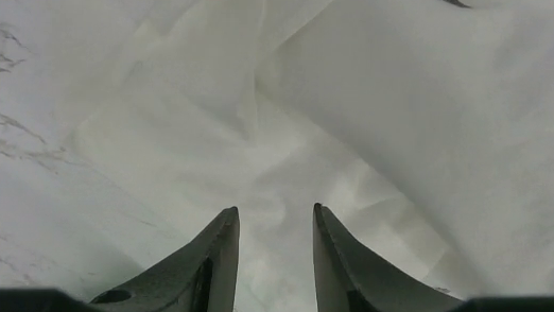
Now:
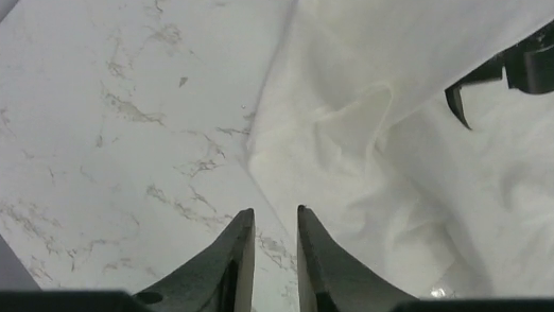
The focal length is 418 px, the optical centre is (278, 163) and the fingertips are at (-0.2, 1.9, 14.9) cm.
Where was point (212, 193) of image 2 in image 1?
[27, 113]
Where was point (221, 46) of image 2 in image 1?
out of view
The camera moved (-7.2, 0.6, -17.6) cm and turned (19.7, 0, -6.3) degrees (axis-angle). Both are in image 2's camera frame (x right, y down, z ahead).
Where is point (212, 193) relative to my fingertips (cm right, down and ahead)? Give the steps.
In image 1: (27, 113)
Lens distortion: small
With the camera's turn undone = (27, 113) rotated by (-19.7, 0, 6.3) degrees = (24, 230)
Shift in x = 24 − 212 = -188 px
Pixels from centre = 24 − 278 = -254 px
Depth = (focal length × move right − pixels from centre × move ahead) / shift = (418 × (-7.2) − (-254) × (-17.6)) / (-188) = (-3009.6 − 4470.4) / (-188) = -7480 / (-188) = 39.8 cm
Right of the camera = (x − centre x) × depth / focal length = (212 − 278) × 39.8 / 418 = -6.3 cm
Down from the camera = (y − centre y) × depth / focal length = (193 − 163) × 39.8 / 418 = 2.9 cm
Offset = (right, down, depth) − fingertips = (-6.3, 2.9, 39.8) − (-0.2, 1.9, 14.9) = (-6.1, 1.0, 24.9) cm
Between the fingers? no
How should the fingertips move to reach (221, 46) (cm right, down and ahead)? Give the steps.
In image 1: out of view, so can't triangulate
Depth ≈ 36.8 cm
Right of the camera = (x − centre x) × depth / focal length = (221 − 278) × 36.8 / 418 = -5.0 cm
Down from the camera = (y − centre y) × depth / focal length = (46 − 163) × 36.8 / 418 = -10.3 cm
Offset = (right, down, depth) − fingertips = (-5.0, -10.3, 36.8) − (-0.2, 1.9, 14.9) = (-4.8, -12.2, 21.9) cm
Between the fingers? no
